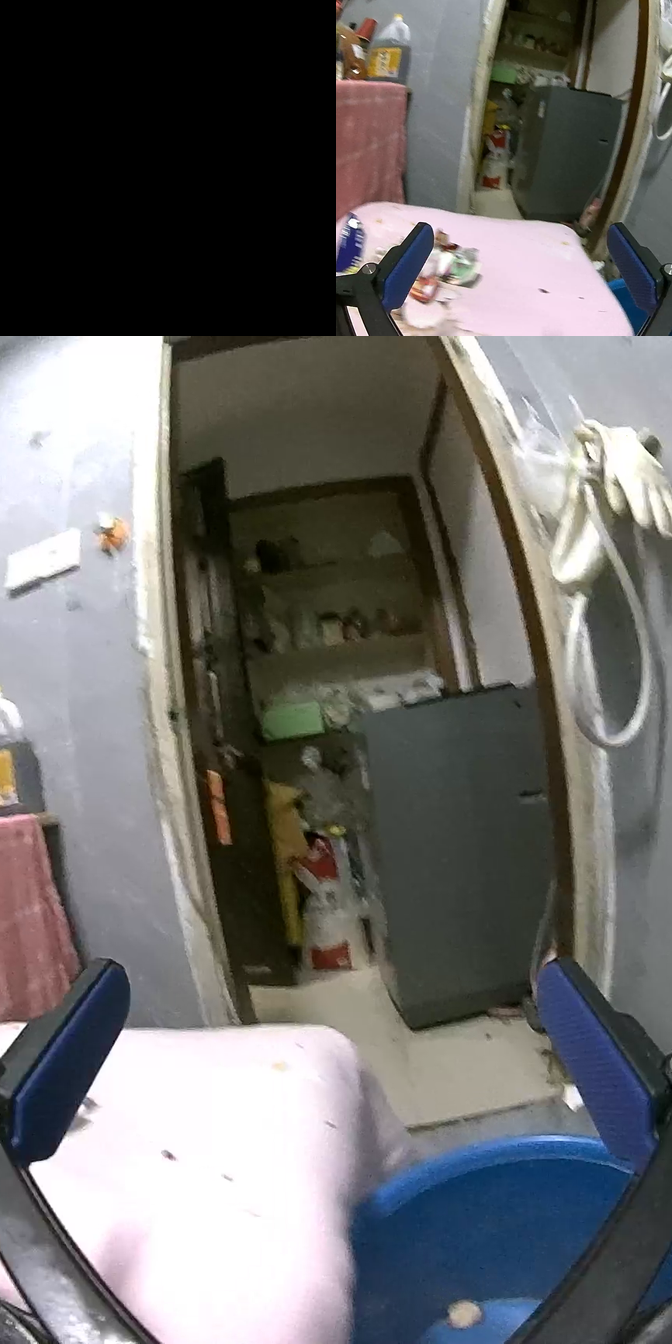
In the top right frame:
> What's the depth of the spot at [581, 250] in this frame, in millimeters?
331 mm
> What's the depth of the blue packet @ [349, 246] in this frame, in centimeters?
22.3 cm
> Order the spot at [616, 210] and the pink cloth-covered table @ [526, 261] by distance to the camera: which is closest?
the pink cloth-covered table @ [526, 261]
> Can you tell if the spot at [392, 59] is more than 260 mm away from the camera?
yes
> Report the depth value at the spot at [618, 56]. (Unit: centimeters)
113.6 cm
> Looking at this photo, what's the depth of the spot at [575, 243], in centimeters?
35.1 cm
